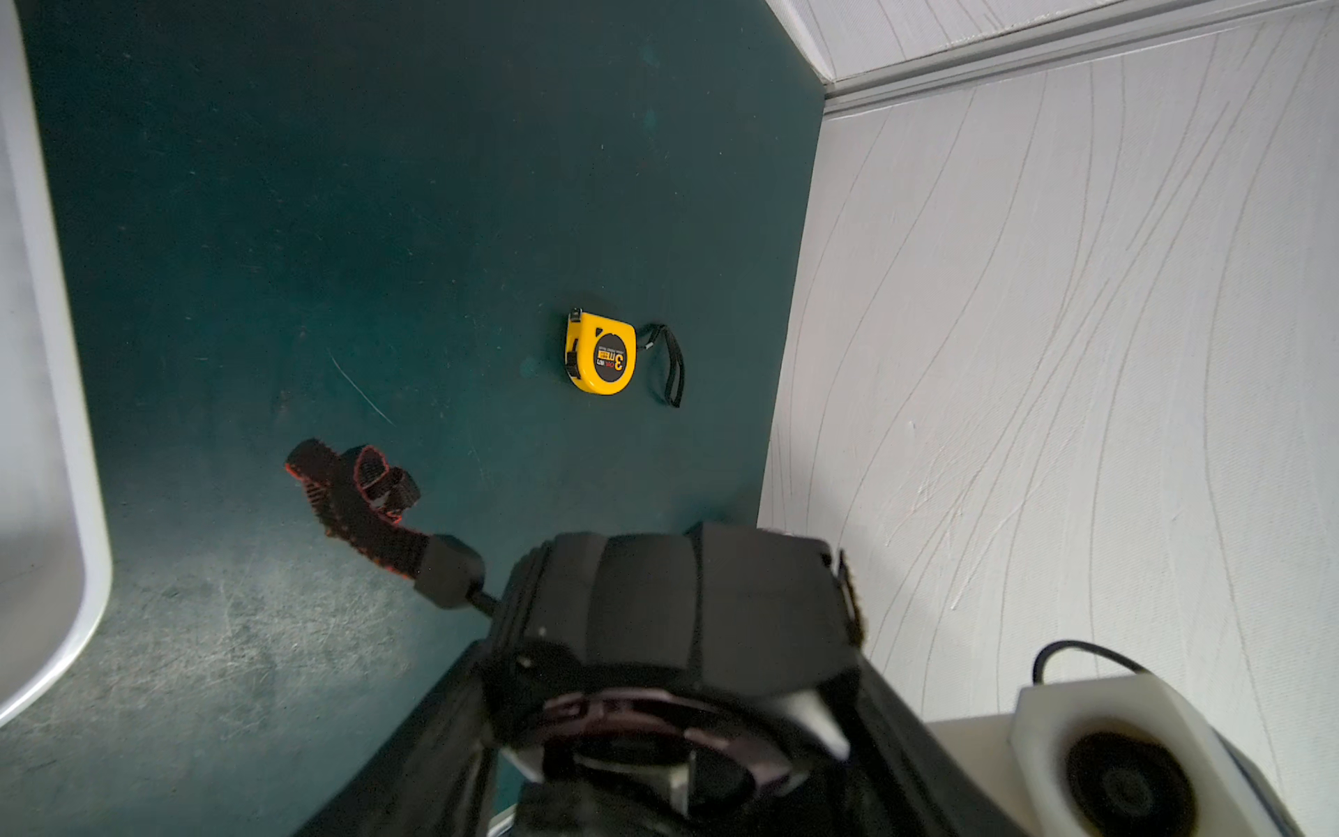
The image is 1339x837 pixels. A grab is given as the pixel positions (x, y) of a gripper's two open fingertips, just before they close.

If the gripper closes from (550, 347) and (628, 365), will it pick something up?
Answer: Yes

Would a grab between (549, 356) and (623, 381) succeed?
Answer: Yes

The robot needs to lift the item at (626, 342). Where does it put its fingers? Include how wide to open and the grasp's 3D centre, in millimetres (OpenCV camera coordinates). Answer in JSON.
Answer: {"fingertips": [[582, 400], [600, 308]], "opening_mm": 67, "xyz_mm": [-55, -38, 358]}

